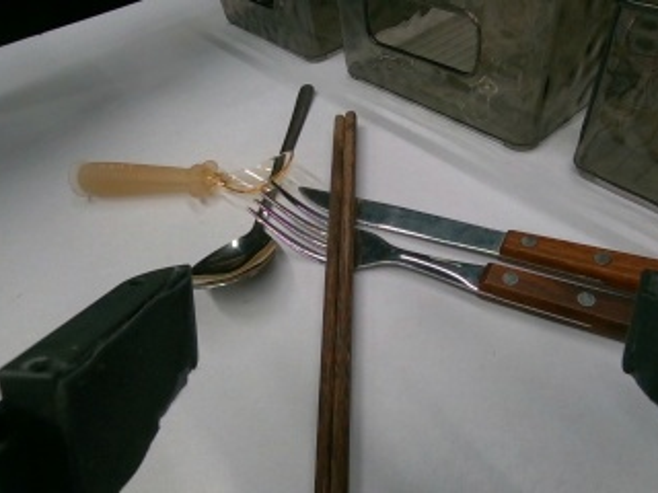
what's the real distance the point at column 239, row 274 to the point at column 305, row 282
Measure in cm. 2.8
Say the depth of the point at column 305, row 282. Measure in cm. 19.2
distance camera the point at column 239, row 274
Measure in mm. 183
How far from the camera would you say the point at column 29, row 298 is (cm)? 21.7
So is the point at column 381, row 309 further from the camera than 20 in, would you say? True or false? false
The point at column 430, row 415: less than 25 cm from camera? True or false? true
